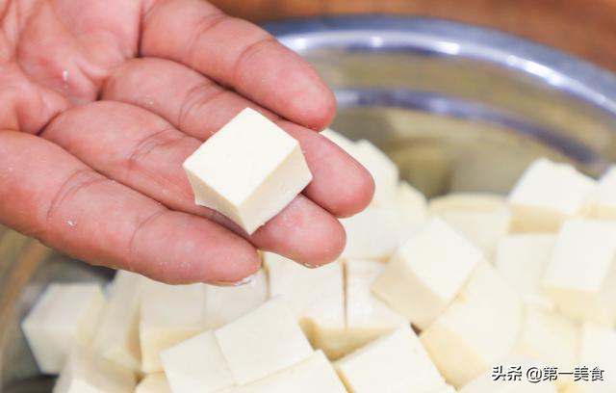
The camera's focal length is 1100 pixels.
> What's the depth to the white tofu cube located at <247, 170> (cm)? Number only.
26.6
